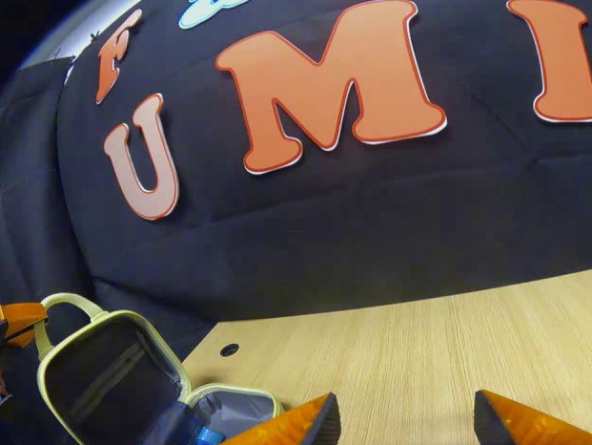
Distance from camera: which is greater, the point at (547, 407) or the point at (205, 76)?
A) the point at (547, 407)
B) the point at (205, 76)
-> B
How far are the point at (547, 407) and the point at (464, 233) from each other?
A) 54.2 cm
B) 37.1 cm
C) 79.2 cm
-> B
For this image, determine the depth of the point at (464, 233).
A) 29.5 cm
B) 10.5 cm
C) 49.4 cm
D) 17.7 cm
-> C
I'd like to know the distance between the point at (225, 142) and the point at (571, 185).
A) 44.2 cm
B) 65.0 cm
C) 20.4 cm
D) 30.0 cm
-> B
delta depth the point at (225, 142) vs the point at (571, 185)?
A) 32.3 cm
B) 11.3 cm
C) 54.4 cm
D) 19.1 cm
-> D
